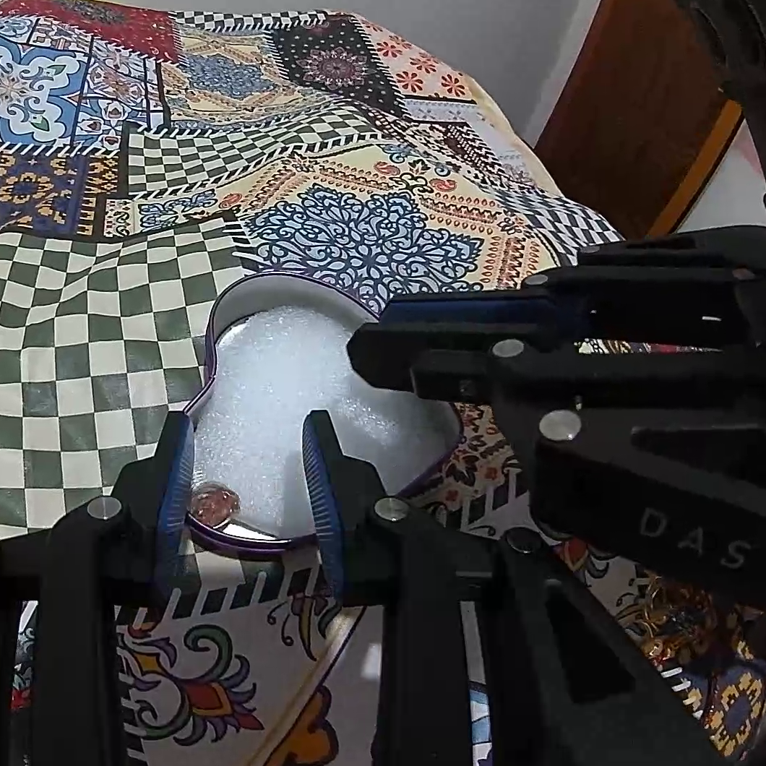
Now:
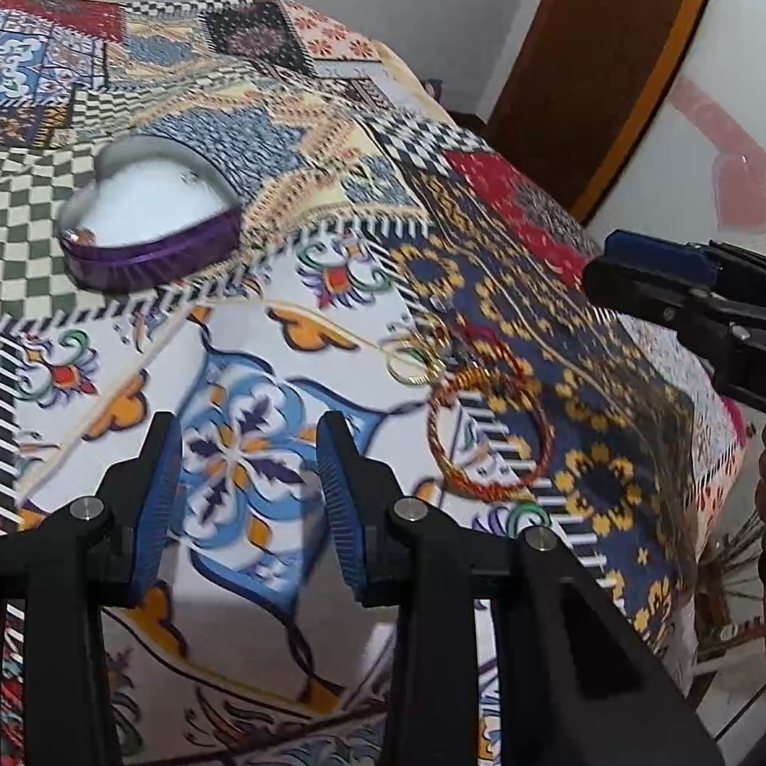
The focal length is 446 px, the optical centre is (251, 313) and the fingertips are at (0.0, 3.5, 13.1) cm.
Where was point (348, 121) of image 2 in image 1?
[528, 236]
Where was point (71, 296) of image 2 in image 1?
[191, 561]
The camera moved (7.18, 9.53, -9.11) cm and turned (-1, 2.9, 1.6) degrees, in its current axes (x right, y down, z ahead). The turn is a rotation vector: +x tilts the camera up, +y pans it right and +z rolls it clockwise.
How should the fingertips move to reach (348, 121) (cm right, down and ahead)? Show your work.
In image 1: (528, 236)
Lens distortion: too large to triangulate
Estimated depth ≈ 31.5 cm
Right of the camera ≈ 7.5 cm
Down from the camera ≈ -14.8 cm
From the fingertips = (right, down, depth) - fingertips = (7.5, -14.8, 31.5) - (0.0, 3.5, 13.1) = (7.5, -18.3, 18.4) cm
If I closed now, would that point be between the fingertips? no
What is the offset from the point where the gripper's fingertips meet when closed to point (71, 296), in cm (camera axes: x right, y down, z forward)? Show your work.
In image 1: (191, 561)
Lens distortion: too large to triangulate
Estimated depth ≈ 23.0 cm
Right of the camera ≈ -9.9 cm
Down from the camera ≈ -0.9 cm
From the fingertips = (right, down, depth) - fingertips = (-9.9, -0.9, 23.0) - (0.0, 3.5, 13.1) = (-9.9, -4.4, 9.9) cm
If I closed now, would that point be between the fingertips? no
